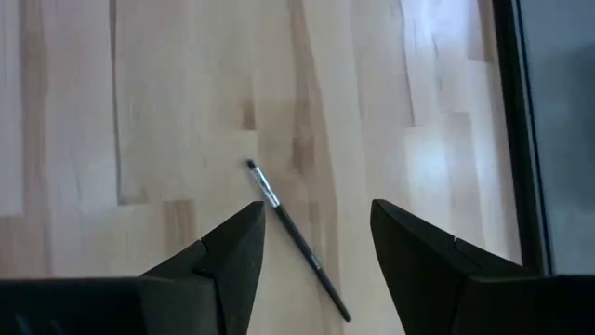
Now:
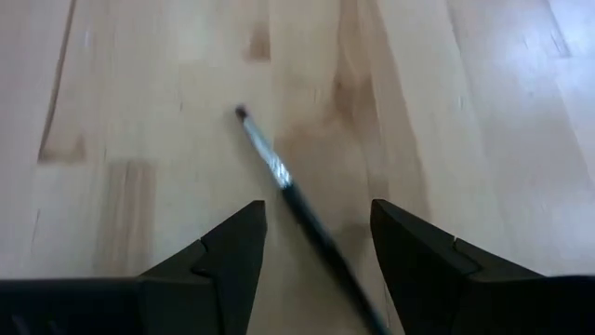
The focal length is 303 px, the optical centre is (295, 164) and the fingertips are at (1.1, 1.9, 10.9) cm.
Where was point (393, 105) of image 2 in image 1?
[323, 157]
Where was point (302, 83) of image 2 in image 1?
[275, 145]
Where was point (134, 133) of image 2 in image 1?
[179, 182]
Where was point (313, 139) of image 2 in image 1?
[282, 180]
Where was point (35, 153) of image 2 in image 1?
[115, 199]
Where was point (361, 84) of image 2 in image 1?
[307, 143]
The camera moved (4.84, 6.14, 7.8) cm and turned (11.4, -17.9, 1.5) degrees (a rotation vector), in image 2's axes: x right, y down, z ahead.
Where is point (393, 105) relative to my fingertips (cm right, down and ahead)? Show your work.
In image 1: (323, 157)
Lens distortion: small
With the camera's turn undone = (323, 157) rotated by (-11.4, 17.9, -1.5) degrees = (427, 218)
Parallax in y = 218 - 105 = 113 px
Pixels from centre = 218 - 164 = 54 px
Depth = (focal length * move down - pixels from centre * move ahead) / parallax = (303 * 6.14 - 54 * 7.8) / 113 = (1860.42 - 421.2) / 113 = 1439.22 / 113 = 12.7 cm
Right of the camera = (x - centre x) * depth / focal length = (393 - 295) * 12.7 / 303 = 4.1 cm
Down from the camera = (y - centre y) * depth / focal length = (105 - 164) * 12.7 / 303 = -2.5 cm
From the fingertips = (right, down, depth) - fingertips = (4.1, -2.5, 12.7) - (1.1, 1.9, 10.9) = (3.0, -4.4, 1.8) cm
Between the fingers? no
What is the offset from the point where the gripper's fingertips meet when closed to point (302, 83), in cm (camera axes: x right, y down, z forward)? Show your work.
In image 1: (275, 145)
Lens distortion: small
With the camera's turn undone = (275, 145) rotated by (-11.4, 17.9, -1.5) degrees = (372, 206)
Parallax in y = 206 - 83 = 123 px
Pixels from centre = 206 - 164 = 42 px
Depth = (focal length * move down - pixels from centre * move ahead) / parallax = (303 * 6.14 - 42 * 7.8) / 123 = (1860.42 - 327.6) / 123 = 1532.82 / 123 = 12.5 cm
Right of the camera = (x - centre x) * depth / focal length = (302 - 295) * 12.5 / 303 = 0.3 cm
Down from the camera = (y - centre y) * depth / focal length = (83 - 164) * 12.5 / 303 = -3.3 cm
From the fingertips = (right, down, depth) - fingertips = (0.3, -3.3, 12.5) - (1.1, 1.9, 10.9) = (-0.8, -5.2, 1.6) cm
Between the fingers? no
